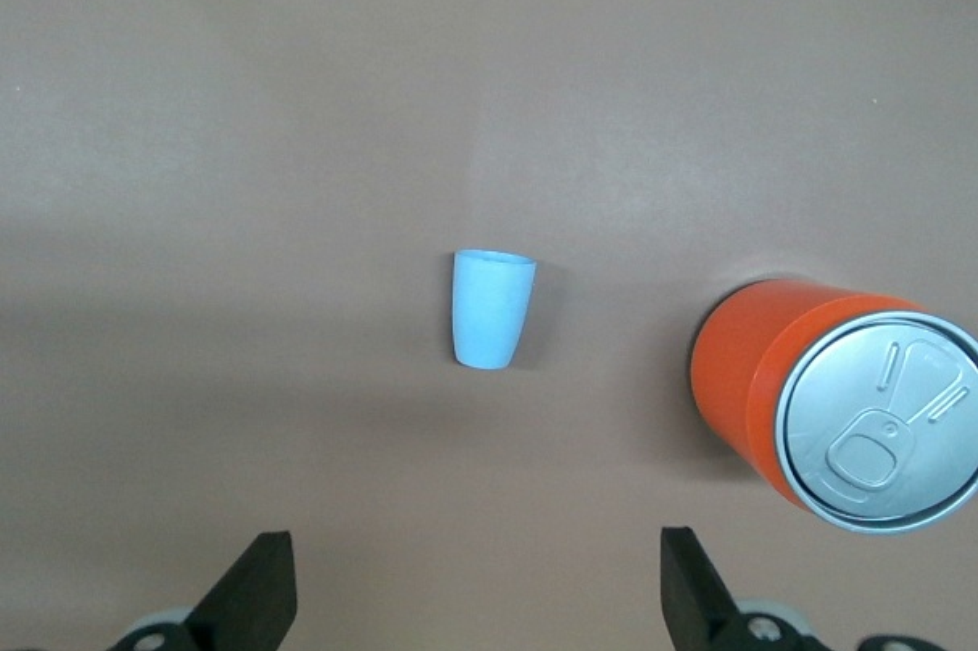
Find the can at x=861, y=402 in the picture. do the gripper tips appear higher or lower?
In the picture, the gripper tips appear lower than the can at x=861, y=402.
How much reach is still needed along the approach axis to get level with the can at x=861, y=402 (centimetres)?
Estimated 27.0 cm.
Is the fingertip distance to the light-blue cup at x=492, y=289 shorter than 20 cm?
no
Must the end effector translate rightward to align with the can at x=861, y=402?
yes
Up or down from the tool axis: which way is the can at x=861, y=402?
Move down.
